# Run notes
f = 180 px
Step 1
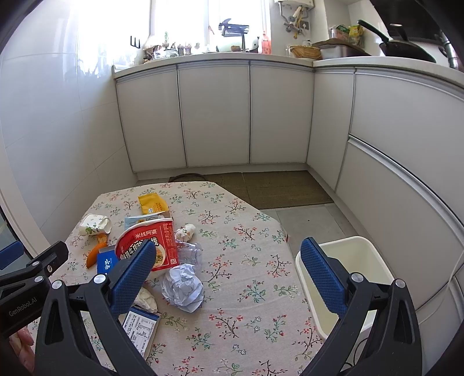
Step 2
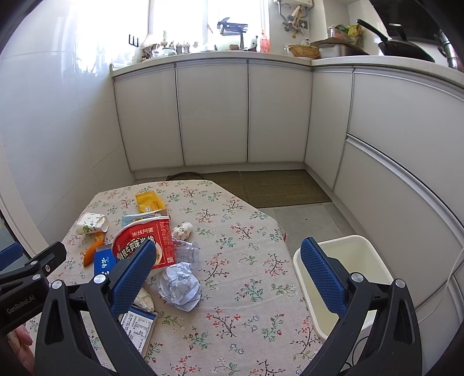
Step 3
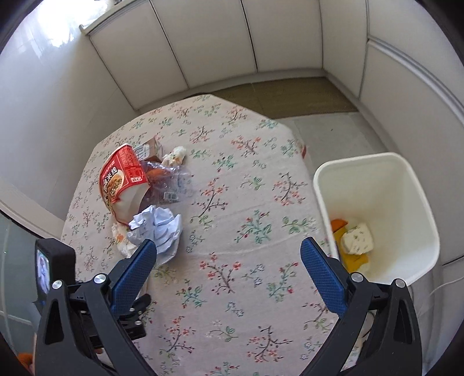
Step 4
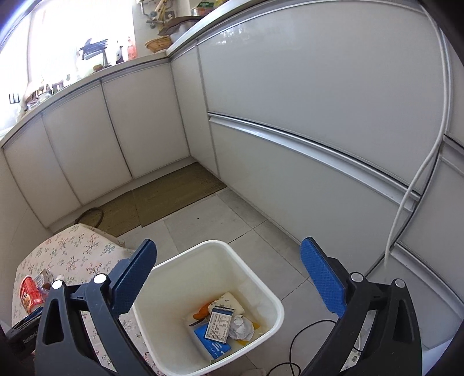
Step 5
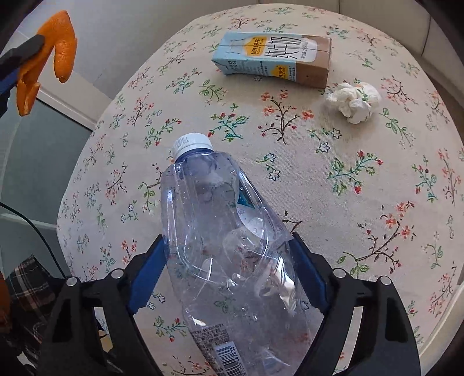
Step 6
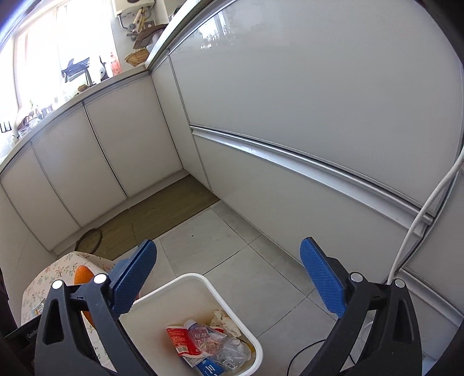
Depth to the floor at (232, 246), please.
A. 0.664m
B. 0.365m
A.
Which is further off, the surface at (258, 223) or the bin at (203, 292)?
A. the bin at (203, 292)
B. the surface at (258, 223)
B.
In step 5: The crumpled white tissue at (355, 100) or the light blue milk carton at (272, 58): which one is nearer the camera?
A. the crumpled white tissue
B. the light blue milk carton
A.
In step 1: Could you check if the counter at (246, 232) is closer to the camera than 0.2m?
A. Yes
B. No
B.
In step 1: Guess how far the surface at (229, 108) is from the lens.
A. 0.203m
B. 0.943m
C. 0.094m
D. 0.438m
B.
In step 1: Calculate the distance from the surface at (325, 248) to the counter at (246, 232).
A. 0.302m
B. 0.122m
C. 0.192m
C.
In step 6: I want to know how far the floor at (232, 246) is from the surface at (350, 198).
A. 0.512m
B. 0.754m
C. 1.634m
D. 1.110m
A.
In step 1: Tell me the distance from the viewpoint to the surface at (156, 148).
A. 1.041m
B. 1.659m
A.
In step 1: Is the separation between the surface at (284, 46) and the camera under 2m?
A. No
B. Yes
B.
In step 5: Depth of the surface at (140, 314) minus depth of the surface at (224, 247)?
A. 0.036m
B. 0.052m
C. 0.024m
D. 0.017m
B.
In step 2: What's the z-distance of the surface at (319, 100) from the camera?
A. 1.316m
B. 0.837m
B.
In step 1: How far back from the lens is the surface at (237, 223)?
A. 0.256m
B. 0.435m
B.
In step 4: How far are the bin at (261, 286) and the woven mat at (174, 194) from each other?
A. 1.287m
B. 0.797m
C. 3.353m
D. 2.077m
B.
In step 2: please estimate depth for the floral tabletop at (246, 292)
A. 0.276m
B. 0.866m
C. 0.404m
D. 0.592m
A.
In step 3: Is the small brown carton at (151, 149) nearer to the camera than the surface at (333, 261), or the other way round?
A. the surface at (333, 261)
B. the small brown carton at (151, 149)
A.
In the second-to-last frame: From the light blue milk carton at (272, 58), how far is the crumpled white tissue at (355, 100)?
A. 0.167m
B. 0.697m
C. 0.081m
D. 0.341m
C.
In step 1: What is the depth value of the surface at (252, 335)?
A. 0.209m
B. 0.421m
A.
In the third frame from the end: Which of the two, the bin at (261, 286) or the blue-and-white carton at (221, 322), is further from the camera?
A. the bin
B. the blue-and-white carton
B.
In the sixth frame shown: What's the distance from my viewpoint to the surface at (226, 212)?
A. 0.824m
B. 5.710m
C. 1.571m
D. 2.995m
A.
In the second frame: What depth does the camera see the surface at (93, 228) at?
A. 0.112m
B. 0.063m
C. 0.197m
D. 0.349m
D.
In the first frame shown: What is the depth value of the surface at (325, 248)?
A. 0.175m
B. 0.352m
B.
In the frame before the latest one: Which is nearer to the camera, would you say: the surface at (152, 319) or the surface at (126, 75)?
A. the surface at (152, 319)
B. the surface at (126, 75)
A.
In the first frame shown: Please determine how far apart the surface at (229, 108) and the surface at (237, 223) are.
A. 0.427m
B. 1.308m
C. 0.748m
C.
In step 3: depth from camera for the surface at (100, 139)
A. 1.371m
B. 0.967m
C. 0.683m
C.
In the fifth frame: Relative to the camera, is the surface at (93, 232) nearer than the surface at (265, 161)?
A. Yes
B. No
B.
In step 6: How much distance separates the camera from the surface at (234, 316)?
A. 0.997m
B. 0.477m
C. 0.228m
C.
